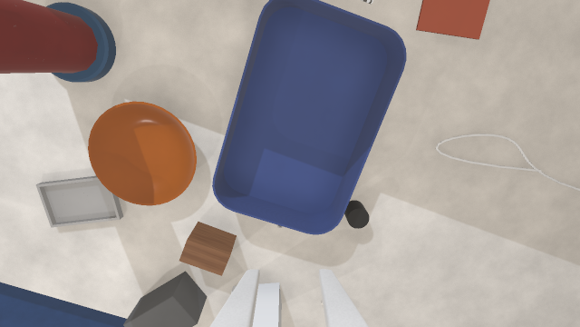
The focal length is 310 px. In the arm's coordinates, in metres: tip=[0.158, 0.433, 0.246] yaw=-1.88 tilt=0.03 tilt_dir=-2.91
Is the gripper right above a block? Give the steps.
Block: at (208, 248)
Spot straight below the gripper: (286, 146)
Offset right in the picture ≈ -0.103 m
Offset up in the picture ≈ -0.124 m
Picture right, in the arm's axes = (cos(yaw), sin(yaw)) = (cos(-1.88), sin(-1.88)) = (-0.304, -0.953)
Picture up, in the arm's axes = (-sin(yaw), cos(yaw)) = (0.953, -0.304)
Move = offset right * picture right + offset up * picture up = -0.103 * (-0.304, -0.953) + (-0.124) * (0.953, -0.304) = (-0.087, 0.136) m
Goal = tip + move = (0.158, 0.433) + (-0.087, 0.136) = (0.071, 0.569) m
Length of the move = sqrt((-0.087)^2 + 0.136^2) = 0.161 m
Lined up (within 0.02 m)? 0.161 >= 0.02, so no
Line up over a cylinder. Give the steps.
Cylinder: at (356, 214)
Spot straight below the gripper: (286, 146)
Offset right in the picture ≈ 0.095 m
Offset up in the picture ≈ -0.089 m
Picture right, in the arm's axes = (cos(yaw), sin(yaw)) = (cos(-1.88), sin(-1.88)) = (-0.304, -0.953)
Picture up, in the arm's axes = (-sin(yaw), cos(yaw)) = (0.953, -0.304)
Move = offset right * picture right + offset up * picture up = 0.095 * (-0.304, -0.953) + (-0.089) * (0.953, -0.304) = (-0.114, -0.063) m
Goal = tip + move = (0.158, 0.433) + (-0.114, -0.063) = (0.044, 0.370) m
Length of the move = sqrt((-0.114)^2 + (-0.063)^2) = 0.130 m
Lined up before moving (within 0.02 m)? 0.130 >= 0.02, so no
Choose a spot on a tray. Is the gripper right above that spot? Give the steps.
Tray: at (78, 202)
Spot straight below the gripper: (286, 146)
Offset right in the picture ≈ -0.296 m
Offset up in the picture ≈ -0.078 m
Picture right, in the arm's axes = (cos(yaw), sin(yaw)) = (cos(-1.88), sin(-1.88)) = (-0.304, -0.953)
Picture up, in the arm's axes = (-sin(yaw), cos(yaw)) = (0.953, -0.304)
Move = offset right * picture right + offset up * picture up = -0.296 * (-0.304, -0.953) + (-0.078) * (0.953, -0.304) = (0.016, 0.306) m
Goal = tip + move = (0.158, 0.433) + (0.016, 0.306) = (0.174, 0.739) m
Length of the move = sqrt(0.016^2 + 0.306^2) = 0.306 m
Lined up (within 0.02 m)? 0.306 >= 0.02, so no
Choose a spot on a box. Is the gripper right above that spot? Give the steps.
Box: at (267, 306)
Spot straight below the gripper: (286, 146)
Offset right in the picture ≈ -0.028 m
Offset up in the picture ≈ -0.217 m
Picture right, in the arm's axes = (cos(yaw), sin(yaw)) = (cos(-1.88), sin(-1.88)) = (-0.304, -0.953)
Picture up, in the arm's axes = (-sin(yaw), cos(yaw)) = (0.953, -0.304)
Move = offset right * picture right + offset up * picture up = -0.028 * (-0.304, -0.953) + (-0.217) * (0.953, -0.304) = (-0.198, 0.093) m
Goal = tip + move = (0.158, 0.433) + (-0.198, 0.093) = (-0.040, 0.526) m
Length of the move = sqrt((-0.198)^2 + 0.093^2) = 0.219 m
Lined up (within 0.02 m)? 0.219 >= 0.02, so no
